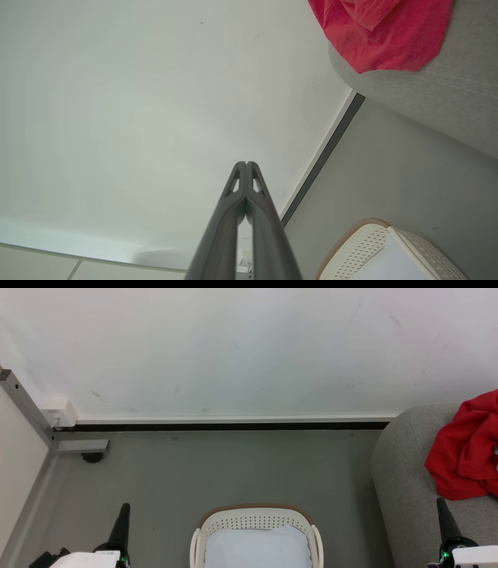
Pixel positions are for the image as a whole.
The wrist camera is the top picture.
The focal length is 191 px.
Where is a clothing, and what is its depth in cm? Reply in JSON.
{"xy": [384, 32], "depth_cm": 17.5}
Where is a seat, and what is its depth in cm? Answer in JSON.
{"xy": [435, 100], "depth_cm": 18.7}
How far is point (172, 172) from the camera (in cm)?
75.9
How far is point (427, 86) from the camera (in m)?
0.185
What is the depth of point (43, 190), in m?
0.748
